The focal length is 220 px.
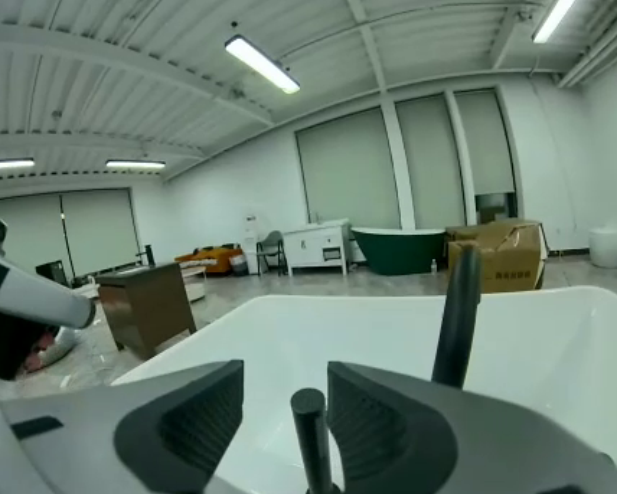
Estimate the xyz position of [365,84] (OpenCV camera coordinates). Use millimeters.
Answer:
(938, -2511, 2941)

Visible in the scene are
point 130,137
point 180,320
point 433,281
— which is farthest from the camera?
point 130,137

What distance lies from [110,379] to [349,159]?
13.674 feet

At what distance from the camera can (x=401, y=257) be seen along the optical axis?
280.8cm

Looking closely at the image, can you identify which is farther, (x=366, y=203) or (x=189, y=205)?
(x=189, y=205)

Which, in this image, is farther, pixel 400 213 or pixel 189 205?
pixel 189 205

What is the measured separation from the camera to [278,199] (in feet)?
13.421

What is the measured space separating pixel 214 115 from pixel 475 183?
424.4cm

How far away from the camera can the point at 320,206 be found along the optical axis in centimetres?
392.9

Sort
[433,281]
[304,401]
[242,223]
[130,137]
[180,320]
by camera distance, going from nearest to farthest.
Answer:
[304,401] → [180,320] → [433,281] → [130,137] → [242,223]

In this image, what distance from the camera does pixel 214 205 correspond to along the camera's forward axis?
468.1cm

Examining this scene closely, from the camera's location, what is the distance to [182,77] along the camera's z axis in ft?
6.157

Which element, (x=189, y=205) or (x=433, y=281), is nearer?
(x=433, y=281)

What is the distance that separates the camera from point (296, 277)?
11.742ft

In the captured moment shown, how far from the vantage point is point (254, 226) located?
13.502ft

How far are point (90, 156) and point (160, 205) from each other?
7.601 ft

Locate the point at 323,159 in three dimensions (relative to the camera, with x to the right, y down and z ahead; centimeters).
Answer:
(29.0, -156.4, 376.2)

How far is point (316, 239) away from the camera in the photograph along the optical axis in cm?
340.5

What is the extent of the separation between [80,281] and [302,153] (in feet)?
17.783

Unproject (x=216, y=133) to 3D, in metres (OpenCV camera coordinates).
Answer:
(-1.736, -2.256, 3.756)

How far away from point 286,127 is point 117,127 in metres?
2.906

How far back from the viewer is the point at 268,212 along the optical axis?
4.208 m

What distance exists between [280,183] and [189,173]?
8.671 feet
